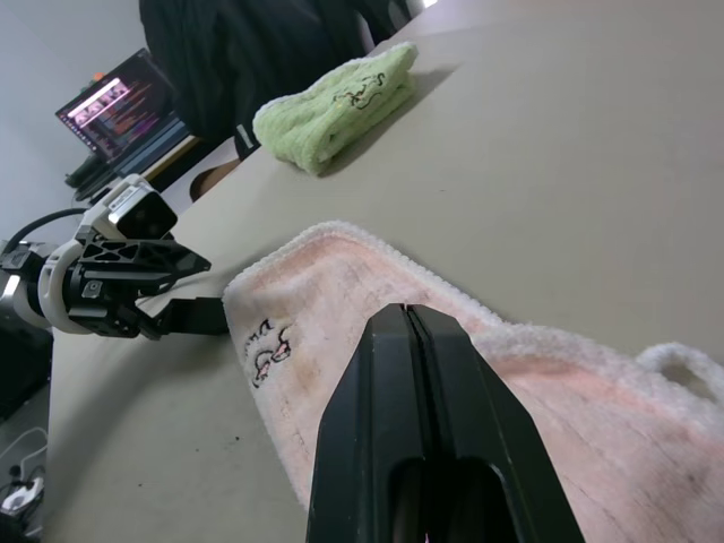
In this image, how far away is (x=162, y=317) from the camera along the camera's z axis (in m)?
0.328

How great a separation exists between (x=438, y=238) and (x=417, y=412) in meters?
0.206

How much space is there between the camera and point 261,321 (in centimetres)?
27.2

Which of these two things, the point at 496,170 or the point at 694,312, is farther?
the point at 496,170

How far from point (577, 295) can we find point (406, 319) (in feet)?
0.423

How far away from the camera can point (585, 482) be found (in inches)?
4.92

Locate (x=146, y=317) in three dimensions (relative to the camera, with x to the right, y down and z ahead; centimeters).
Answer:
(-15.0, 3.2, 31.0)

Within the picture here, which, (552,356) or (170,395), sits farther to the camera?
(170,395)

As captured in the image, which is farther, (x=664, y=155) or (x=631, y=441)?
(x=664, y=155)

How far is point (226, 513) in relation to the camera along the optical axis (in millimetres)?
203

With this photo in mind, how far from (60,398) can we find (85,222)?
159 millimetres

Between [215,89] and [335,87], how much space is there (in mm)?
480

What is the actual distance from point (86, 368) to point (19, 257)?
124 mm

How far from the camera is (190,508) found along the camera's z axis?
21.6 cm

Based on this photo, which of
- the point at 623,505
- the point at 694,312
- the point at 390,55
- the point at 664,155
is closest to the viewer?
the point at 623,505

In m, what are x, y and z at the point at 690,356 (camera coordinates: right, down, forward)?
(0.107, 0.028, 0.144)

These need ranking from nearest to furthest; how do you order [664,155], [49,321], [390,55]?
[664,155] < [49,321] < [390,55]

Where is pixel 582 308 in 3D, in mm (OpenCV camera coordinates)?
(90, 15, 180)

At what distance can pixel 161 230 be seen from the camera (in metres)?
0.343

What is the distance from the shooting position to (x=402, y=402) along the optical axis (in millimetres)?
64

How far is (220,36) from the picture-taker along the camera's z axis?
813 mm

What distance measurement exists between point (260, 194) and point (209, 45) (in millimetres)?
509

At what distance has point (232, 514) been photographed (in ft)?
0.660
